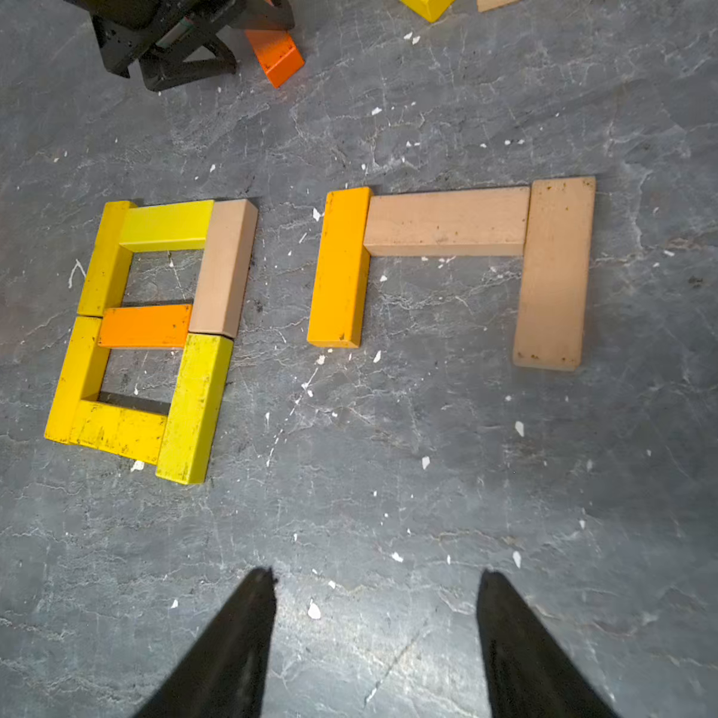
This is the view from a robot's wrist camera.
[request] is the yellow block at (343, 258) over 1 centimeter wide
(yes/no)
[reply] yes
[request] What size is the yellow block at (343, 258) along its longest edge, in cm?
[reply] Roughly 9.3 centimeters.
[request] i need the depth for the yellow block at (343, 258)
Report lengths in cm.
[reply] 24.2 centimeters, roughly.
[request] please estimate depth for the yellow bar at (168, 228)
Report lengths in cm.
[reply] Roughly 30.3 centimeters from the viewpoint.
